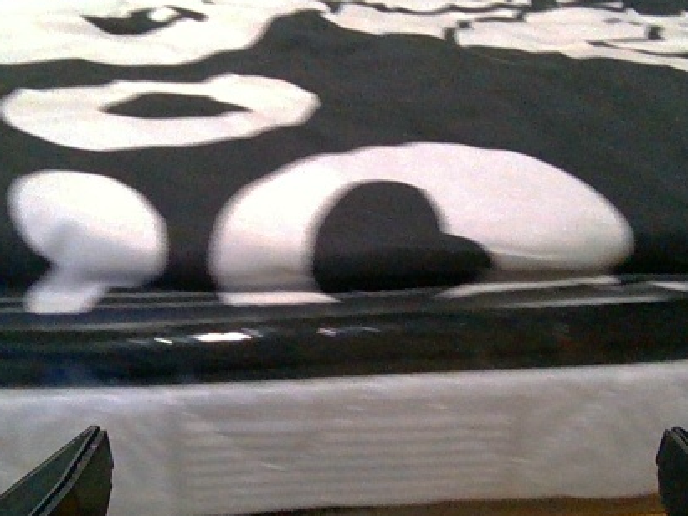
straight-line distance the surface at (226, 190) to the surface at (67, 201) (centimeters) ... 4.8
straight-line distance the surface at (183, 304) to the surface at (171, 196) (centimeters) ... 3.6
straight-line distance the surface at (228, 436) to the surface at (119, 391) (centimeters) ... 3.5
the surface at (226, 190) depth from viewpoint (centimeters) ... 21.4
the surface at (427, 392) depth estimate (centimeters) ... 19.9
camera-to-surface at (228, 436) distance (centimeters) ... 19.7
